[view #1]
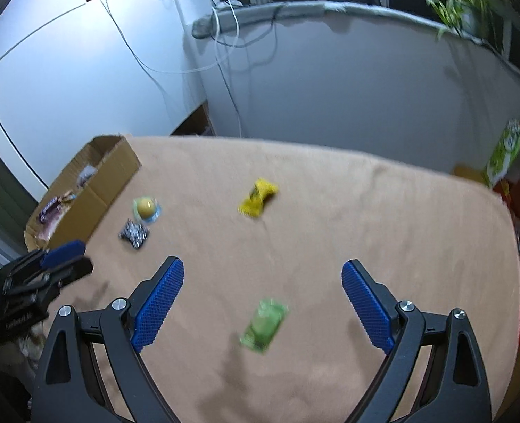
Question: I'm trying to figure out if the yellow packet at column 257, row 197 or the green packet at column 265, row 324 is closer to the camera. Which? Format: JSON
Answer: {"result": "green packet"}

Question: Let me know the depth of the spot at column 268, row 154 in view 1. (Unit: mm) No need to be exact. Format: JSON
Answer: {"result_mm": 280}

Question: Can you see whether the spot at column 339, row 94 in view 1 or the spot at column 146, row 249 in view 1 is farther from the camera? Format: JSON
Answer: {"result": "spot at column 339, row 94 in view 1"}

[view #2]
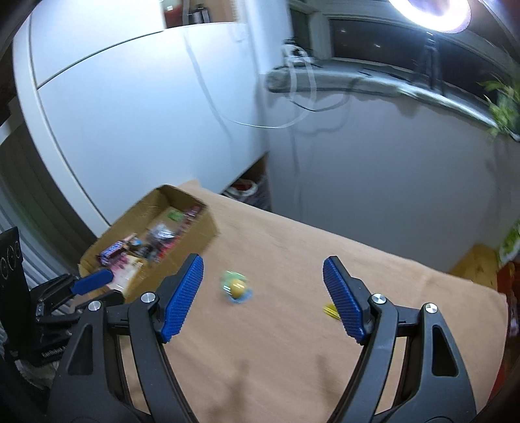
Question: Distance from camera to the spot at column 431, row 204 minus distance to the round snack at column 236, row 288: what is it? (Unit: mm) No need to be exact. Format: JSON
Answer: {"result_mm": 238}

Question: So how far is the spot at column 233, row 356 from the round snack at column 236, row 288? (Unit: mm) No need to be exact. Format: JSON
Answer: {"result_mm": 94}

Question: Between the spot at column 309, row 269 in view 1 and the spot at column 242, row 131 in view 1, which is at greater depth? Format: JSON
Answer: {"result": "spot at column 242, row 131 in view 1"}

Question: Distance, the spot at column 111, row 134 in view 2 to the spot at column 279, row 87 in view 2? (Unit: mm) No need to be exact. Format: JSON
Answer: {"result_mm": 505}

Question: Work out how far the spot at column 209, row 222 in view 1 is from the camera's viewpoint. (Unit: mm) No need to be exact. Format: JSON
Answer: {"result_mm": 234}

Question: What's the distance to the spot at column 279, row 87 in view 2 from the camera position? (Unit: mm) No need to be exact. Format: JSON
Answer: {"result_mm": 563}

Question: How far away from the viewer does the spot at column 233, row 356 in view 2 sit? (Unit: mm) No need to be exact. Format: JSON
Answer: {"result_mm": 196}

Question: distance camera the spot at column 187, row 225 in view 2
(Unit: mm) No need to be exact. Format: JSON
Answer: {"result_mm": 312}

